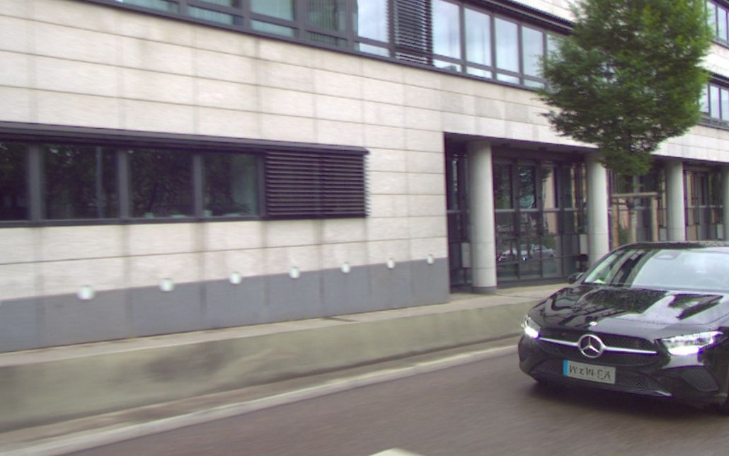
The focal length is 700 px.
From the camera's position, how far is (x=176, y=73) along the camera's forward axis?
11696 mm

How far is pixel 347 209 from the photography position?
14873 mm

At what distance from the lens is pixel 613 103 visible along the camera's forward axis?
14991 mm

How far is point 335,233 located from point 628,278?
23.3ft

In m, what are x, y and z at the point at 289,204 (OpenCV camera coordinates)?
(-1.57, -0.46, 14.56)

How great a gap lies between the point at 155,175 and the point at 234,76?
11.0 m

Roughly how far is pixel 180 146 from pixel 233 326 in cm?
319

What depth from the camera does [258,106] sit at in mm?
13093

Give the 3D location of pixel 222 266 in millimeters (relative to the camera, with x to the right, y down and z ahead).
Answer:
(-2545, 668, 12364)

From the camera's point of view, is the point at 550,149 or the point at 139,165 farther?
the point at 550,149

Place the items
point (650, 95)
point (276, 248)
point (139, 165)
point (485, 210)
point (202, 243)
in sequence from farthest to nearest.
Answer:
point (139, 165) → point (485, 210) → point (650, 95) → point (276, 248) → point (202, 243)

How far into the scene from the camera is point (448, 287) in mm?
17641

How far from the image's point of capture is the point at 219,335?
11.2m

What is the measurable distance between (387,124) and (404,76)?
4.19ft

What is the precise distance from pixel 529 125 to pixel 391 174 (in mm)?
6320

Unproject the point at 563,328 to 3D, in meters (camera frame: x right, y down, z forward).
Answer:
(1.74, 0.86, 6.72)

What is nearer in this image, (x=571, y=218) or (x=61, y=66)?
(x=61, y=66)

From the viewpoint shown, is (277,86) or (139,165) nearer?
(277,86)

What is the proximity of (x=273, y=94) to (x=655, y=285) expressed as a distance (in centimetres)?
804

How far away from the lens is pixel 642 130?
49.4 feet

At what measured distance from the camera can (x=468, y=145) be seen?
20.5 metres

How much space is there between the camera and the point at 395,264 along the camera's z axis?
16.0m

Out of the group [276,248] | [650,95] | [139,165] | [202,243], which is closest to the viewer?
[202,243]
